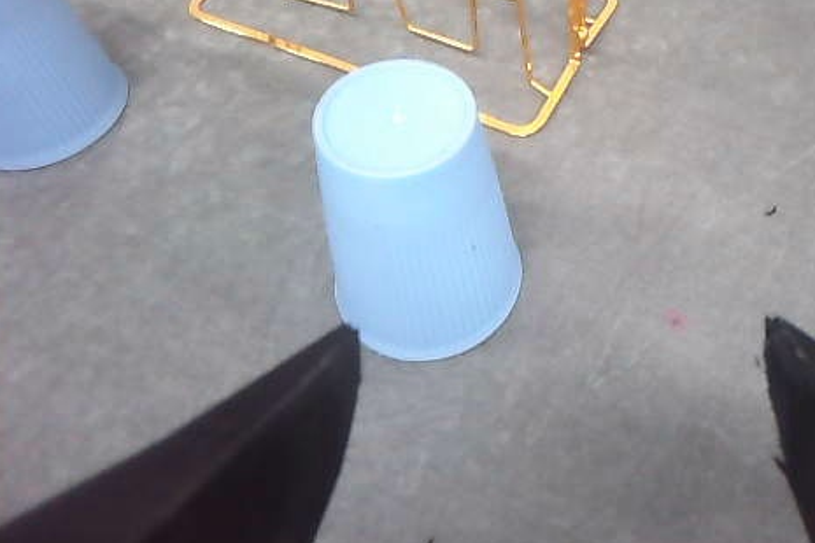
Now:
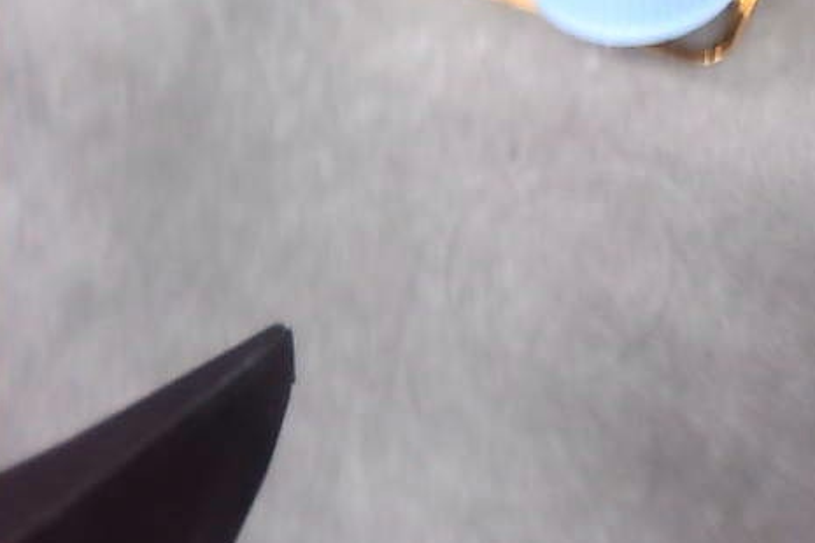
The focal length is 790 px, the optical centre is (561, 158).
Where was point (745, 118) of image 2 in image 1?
[548, 174]
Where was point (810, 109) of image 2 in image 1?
[593, 171]
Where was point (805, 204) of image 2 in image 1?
[585, 233]
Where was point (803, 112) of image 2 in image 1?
[588, 173]
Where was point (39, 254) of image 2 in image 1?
out of view
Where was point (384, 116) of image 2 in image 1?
[268, 160]
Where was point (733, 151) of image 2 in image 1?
[538, 196]
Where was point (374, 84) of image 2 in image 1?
[261, 137]
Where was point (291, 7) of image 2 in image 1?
[192, 75]
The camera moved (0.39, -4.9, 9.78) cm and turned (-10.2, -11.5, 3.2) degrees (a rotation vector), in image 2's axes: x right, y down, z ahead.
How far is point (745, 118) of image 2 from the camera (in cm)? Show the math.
In image 1: (548, 174)
Lens distortion: small
Without the rotation = (548, 174) rotated by (10.2, 11.5, -3.2) degrees = (706, 27)
Disparity in y = 27 - 118 = -91 px
Pixels from centre = 27 - 158 = -131 px
Depth = (focal length * move down - pixels from centre * move ahead) / disparity = (790 * (-4.9) - (-131) * 9.78) / (-91) = (-3871 - (-1281.18)) / (-91) = -2589.82 / (-91) = 28.5 cm
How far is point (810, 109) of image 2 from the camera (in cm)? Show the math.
In image 1: (593, 171)
Lens distortion: small
Without the rotation = (593, 171) rotated by (10.2, 11.5, -3.2) degrees = (754, 21)
Disparity in y = 21 - 109 = -88 px
Pixels from centre = 21 - 158 = -137 px
Depth = (focal length * move down - pixels from centre * move ahead) / disparity = (790 * (-4.9) - (-137) * 9.78) / (-88) = (-3871 - (-1339.86)) / (-88) = -2531.14 / (-88) = 28.8 cm
